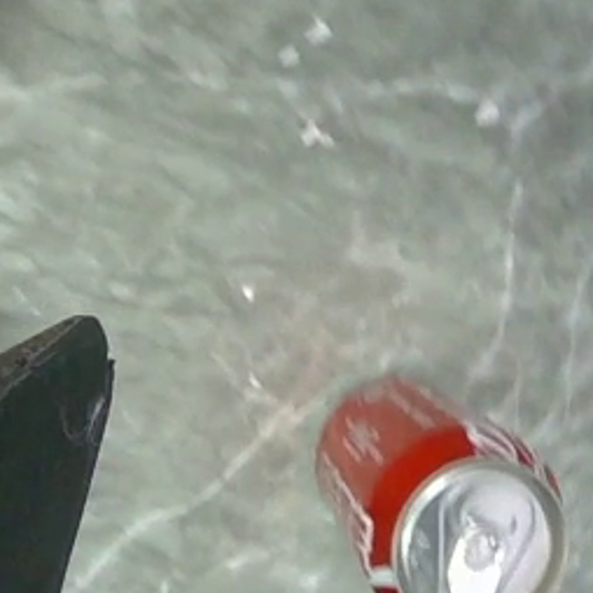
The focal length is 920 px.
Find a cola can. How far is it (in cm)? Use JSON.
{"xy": [447, 505], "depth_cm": 26.5}
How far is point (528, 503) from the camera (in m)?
0.272
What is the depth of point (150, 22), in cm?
35.3
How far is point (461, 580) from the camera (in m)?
0.266
